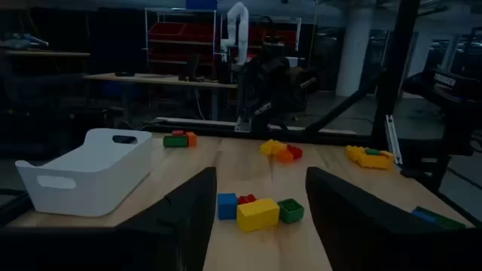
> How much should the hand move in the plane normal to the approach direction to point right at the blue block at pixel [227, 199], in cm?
It's 3.6 centimeters to the left and 17.0 centimeters down.
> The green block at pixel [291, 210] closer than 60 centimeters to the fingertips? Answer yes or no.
Yes
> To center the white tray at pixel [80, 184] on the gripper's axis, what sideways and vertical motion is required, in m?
The alignment correction needed for the white tray at pixel [80, 184] in the tool frame is 0.244 meters to the left and 0.127 meters down.
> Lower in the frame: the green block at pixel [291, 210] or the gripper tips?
In the frame, the green block at pixel [291, 210] appears lower than the gripper tips.
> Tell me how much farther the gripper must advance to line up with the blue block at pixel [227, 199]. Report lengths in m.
Around 0.236 meters to go.
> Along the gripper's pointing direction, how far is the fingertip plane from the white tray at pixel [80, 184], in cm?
20.6 centimeters.
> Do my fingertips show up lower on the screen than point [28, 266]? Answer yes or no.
No.
